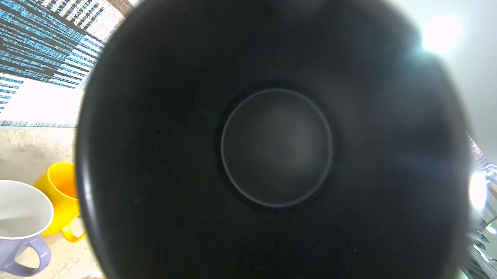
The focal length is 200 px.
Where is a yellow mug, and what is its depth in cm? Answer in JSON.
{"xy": [53, 188], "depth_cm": 31.3}
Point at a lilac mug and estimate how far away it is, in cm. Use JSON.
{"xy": [16, 206], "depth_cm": 30.0}
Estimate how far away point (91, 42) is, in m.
0.462
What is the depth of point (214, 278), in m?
0.071
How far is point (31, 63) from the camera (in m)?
0.400
